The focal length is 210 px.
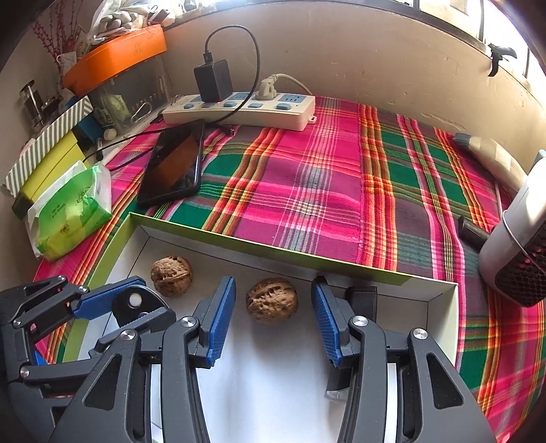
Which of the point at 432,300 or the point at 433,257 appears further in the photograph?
the point at 433,257

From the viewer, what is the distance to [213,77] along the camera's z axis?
0.238 metres

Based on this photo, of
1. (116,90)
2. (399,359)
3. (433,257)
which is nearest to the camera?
(399,359)

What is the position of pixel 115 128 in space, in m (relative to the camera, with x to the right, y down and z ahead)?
(-0.343, -0.221, 0.325)

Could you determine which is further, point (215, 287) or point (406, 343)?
point (215, 287)

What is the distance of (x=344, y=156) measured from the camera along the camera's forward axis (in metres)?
0.213

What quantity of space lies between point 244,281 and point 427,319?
13.5cm

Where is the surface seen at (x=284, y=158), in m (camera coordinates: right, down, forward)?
(0.013, -0.071, 0.206)

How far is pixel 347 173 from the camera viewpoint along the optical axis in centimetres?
19.5

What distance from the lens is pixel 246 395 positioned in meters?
0.097

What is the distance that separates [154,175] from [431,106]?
0.467 m

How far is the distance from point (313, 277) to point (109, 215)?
22.4 cm

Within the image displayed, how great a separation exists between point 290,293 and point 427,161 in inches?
9.60

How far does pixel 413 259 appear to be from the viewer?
0.138 metres

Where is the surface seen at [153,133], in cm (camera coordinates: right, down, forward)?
(-21.0, -17.0, 30.3)

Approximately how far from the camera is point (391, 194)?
0.574ft

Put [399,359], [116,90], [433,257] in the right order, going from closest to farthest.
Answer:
1. [399,359]
2. [433,257]
3. [116,90]

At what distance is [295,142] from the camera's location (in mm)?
230

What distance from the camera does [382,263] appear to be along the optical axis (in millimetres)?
140

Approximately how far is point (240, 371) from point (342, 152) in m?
0.229

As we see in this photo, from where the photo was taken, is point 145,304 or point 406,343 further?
point 145,304

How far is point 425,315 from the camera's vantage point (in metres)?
0.109

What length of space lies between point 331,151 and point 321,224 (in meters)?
0.105
